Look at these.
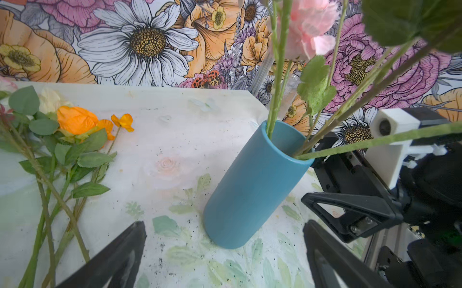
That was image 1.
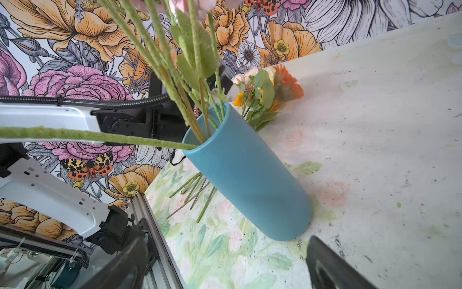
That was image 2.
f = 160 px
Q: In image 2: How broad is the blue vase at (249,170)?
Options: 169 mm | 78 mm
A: 78 mm
